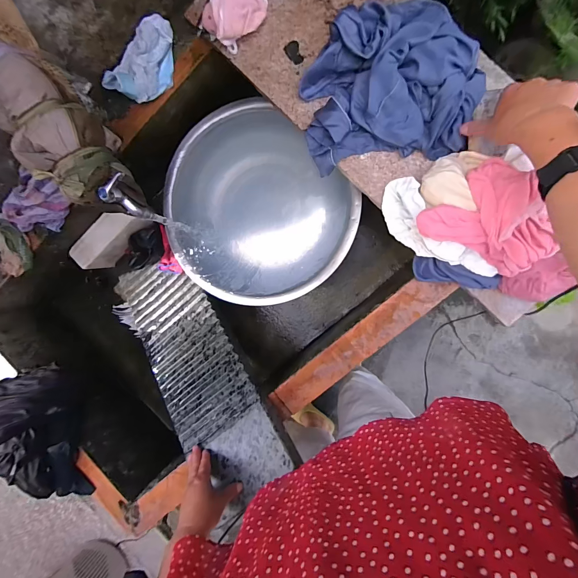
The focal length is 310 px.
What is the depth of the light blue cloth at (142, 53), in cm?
58.0
